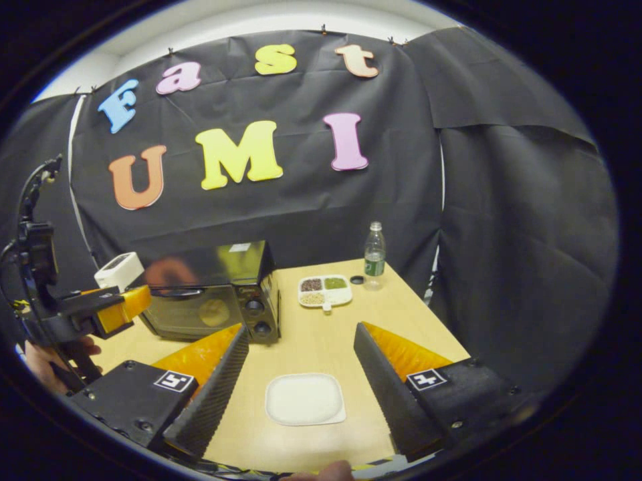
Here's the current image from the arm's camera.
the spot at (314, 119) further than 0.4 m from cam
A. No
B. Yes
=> B
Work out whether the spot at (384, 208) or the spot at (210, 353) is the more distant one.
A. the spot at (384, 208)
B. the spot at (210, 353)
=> A
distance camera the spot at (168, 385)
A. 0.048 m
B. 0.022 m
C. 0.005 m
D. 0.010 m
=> A
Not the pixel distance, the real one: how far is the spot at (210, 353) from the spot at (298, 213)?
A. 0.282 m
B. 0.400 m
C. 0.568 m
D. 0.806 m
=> D
